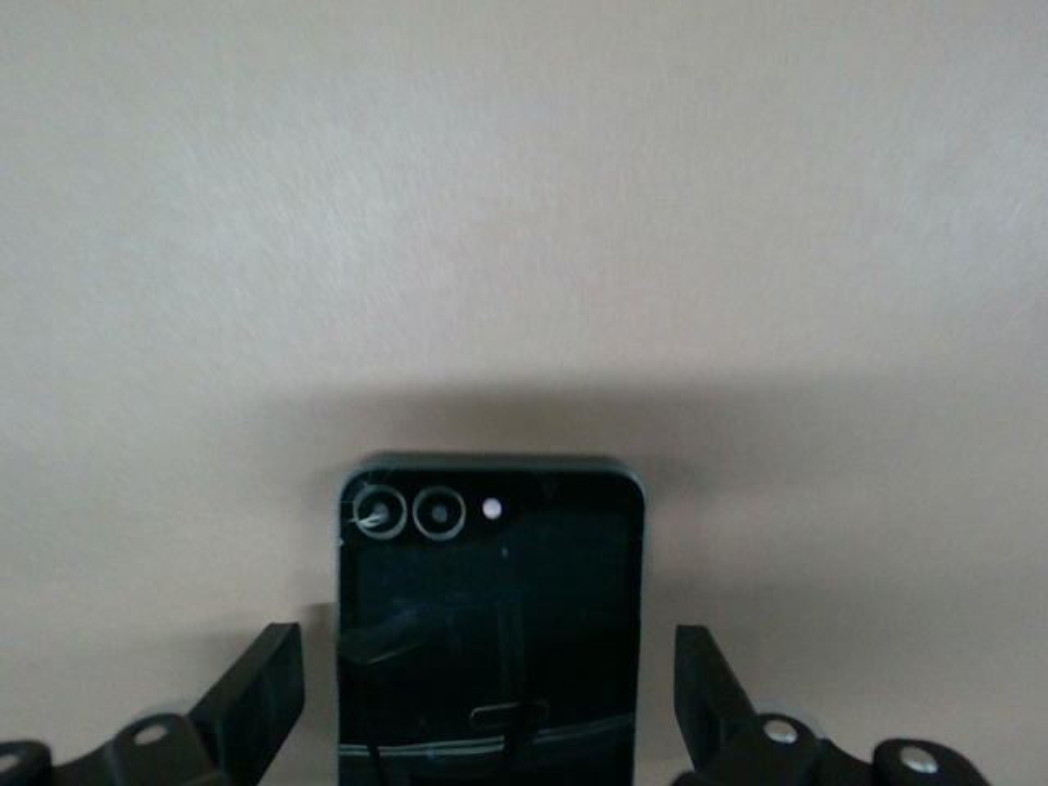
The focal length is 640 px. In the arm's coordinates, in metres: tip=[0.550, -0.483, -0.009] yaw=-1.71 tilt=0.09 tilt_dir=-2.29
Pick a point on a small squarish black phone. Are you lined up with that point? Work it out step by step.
Small squarish black phone: pixel (487, 641)
Going straight down, the gripper lands at: (489, 640)
Gap right in the image ≈ 0.000 m
Gap up in the image ≈ 0.010 m
Image right, in the arm's axes = (cos(yaw), sin(yaw)) = (cos(-1.71), sin(-1.71)) = (-0.139, -0.990)
Image up, in the arm's axes = (-sin(yaw), cos(yaw)) = (0.990, -0.139)
Move = gap right × image right + gap up × image up = 0.000 × (-0.139, -0.990) + 0.010 × (0.990, -0.139) = (0.010, -0.001) m
New position = tip + move = (0.550, -0.483) + (0.010, -0.001) = (0.560, -0.484) m
Length of the move = √(0.010² + (-0.001)²) = 0.010 m
Lined up (within 0.02 m)? 0.010 < 0.02, so yes
